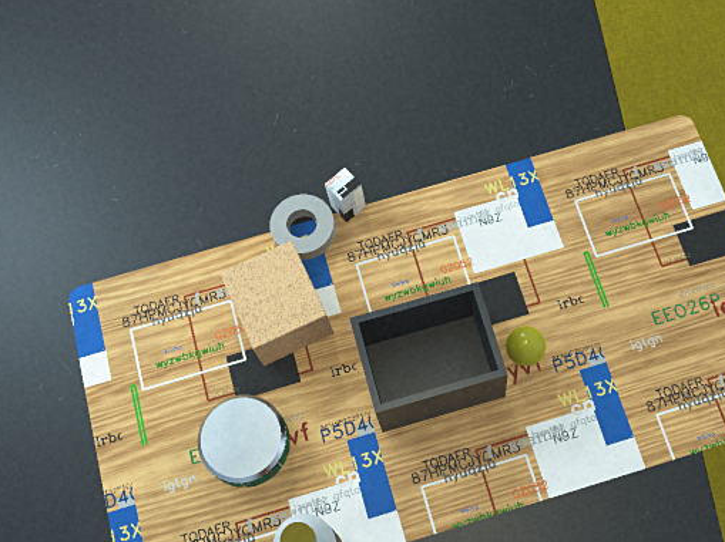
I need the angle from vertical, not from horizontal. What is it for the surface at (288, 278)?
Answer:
about 90 degrees
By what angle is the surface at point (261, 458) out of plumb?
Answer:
about 89 degrees
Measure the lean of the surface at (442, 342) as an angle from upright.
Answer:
about 90 degrees
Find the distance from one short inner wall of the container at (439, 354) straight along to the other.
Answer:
about 0.112 m
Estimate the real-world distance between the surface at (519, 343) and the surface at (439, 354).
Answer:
about 0.084 m
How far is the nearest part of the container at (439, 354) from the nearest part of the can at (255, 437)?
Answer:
about 0.087 m
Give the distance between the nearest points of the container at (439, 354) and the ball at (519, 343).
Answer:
about 0.013 m
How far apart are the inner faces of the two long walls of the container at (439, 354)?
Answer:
about 0.081 m
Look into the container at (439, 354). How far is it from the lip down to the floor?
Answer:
about 0.078 m
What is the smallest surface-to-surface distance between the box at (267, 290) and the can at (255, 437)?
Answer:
about 0.038 m
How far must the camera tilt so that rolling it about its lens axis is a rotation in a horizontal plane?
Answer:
about 21 degrees
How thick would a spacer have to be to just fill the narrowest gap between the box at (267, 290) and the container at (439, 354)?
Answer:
about 0.027 m
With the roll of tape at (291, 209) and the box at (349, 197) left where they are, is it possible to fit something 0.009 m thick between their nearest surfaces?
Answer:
no
